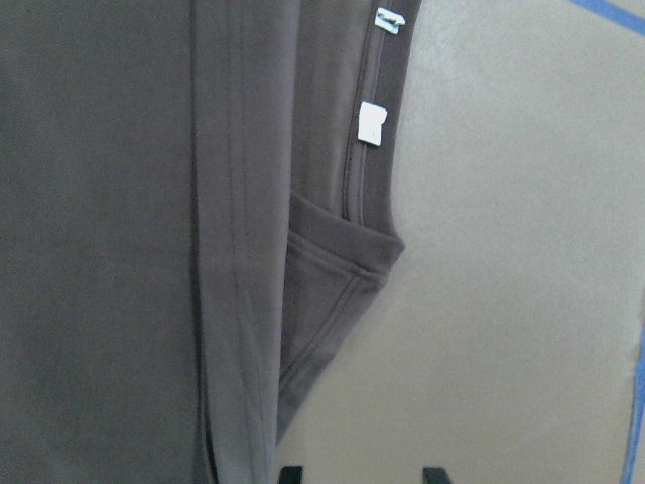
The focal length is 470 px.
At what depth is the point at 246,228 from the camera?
0.205 meters

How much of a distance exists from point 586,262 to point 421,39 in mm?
143

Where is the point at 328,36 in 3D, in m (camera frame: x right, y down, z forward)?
(0.002, -0.098, 0.224)

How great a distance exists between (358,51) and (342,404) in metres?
0.166

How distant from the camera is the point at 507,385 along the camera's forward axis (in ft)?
0.744

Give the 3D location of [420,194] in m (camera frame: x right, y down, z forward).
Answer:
(0.047, -0.023, 0.228)

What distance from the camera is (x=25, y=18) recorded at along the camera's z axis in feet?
0.645

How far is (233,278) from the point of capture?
201 mm

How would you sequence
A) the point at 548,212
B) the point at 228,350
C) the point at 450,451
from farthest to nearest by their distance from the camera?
the point at 548,212, the point at 450,451, the point at 228,350

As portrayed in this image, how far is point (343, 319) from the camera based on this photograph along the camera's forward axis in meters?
0.209

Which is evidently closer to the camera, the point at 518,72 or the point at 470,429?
the point at 470,429

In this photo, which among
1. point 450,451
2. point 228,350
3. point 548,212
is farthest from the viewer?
point 548,212

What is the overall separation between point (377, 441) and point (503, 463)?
0.065 metres

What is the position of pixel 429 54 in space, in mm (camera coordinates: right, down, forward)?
(54, -94, 237)

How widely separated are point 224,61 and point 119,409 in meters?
0.157

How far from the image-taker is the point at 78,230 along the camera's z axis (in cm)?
19.1

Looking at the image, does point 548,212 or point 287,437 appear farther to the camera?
point 548,212

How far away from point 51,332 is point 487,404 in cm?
19.5

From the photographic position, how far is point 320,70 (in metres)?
0.222

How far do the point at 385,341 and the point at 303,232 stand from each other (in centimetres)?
6.3

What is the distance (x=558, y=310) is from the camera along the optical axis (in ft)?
0.777

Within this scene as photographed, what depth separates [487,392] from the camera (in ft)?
0.736
